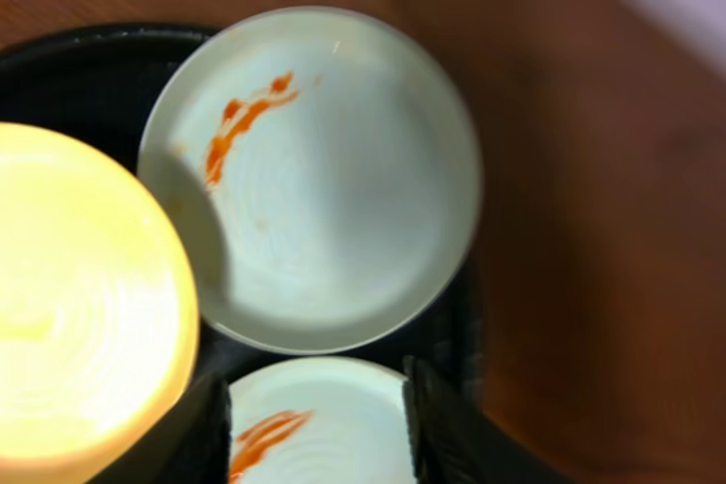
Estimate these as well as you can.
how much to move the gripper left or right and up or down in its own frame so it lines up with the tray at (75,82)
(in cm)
You'd move 13.0 cm to the left and 5.1 cm up.
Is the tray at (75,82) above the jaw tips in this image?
Yes.
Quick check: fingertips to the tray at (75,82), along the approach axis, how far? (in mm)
Roughly 185 mm.
